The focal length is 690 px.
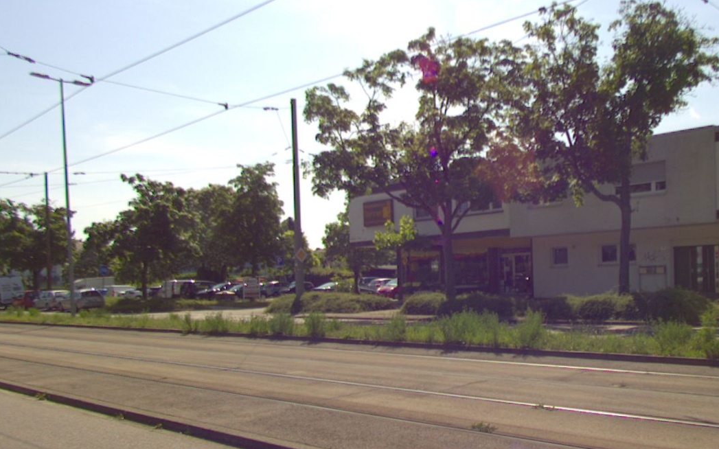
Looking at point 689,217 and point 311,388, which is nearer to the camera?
point 311,388

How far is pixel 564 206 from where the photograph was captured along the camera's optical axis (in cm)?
3110

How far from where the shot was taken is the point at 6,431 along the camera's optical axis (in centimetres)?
820

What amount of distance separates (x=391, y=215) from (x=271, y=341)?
22138mm

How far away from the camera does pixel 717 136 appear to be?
1032 inches

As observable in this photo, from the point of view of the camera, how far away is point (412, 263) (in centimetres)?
4104

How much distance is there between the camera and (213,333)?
2021 centimetres

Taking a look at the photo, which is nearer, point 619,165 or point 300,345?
point 300,345

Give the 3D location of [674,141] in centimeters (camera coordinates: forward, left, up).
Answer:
(2738, -1301, 336)

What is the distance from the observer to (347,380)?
10.3 m

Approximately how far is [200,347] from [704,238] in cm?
2172

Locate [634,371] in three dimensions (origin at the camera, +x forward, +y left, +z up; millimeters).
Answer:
(9911, -4194, -2165)

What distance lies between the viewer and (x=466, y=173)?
24.9 metres

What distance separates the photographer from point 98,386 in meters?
11.2

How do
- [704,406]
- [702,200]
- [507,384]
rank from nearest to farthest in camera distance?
[704,406]
[507,384]
[702,200]

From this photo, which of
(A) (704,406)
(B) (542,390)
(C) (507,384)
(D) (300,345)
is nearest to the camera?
(A) (704,406)

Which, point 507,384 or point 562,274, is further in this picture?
point 562,274

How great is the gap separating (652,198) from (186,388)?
23218 mm

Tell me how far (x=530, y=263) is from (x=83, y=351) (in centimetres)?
3027

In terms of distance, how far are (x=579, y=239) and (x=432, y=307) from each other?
32.6 ft

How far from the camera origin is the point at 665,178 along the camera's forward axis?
27607 mm

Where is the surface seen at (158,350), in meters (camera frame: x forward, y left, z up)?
(17.21, 4.84, -3.01)

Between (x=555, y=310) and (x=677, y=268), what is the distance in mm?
10046
